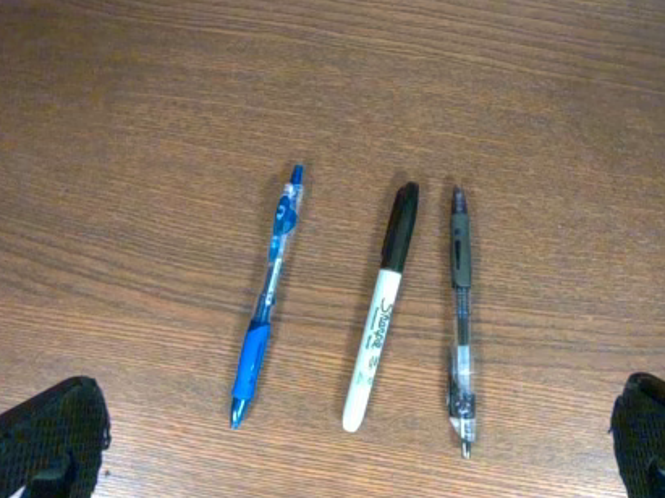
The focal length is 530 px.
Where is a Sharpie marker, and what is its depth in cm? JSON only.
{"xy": [405, 207], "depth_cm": 28.8}
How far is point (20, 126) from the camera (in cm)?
30.5
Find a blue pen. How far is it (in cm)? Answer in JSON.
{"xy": [254, 348], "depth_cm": 27.6}
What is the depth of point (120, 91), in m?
0.308
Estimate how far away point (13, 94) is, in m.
0.308
